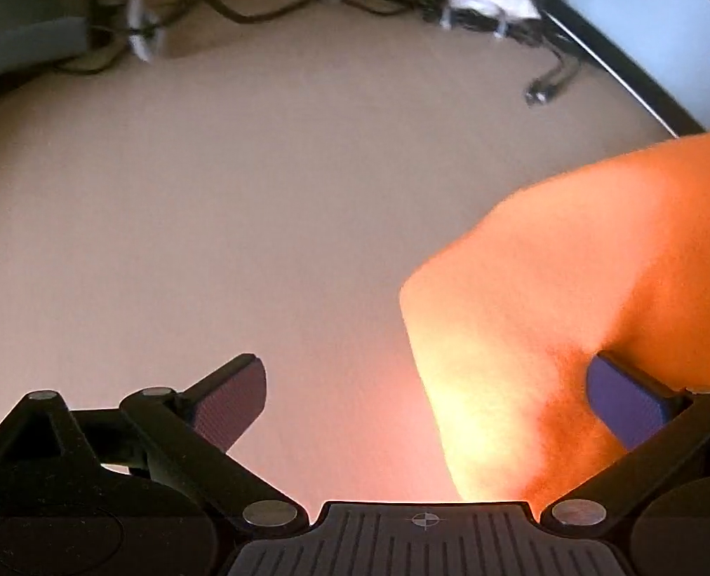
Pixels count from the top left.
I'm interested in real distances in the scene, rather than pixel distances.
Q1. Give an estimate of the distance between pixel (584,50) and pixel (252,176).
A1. approx. 30.4 centimetres

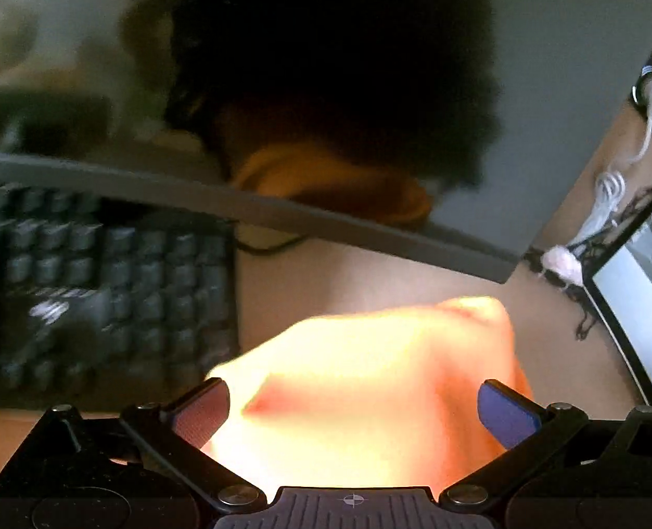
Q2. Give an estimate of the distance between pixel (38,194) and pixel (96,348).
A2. approx. 9.9 centimetres

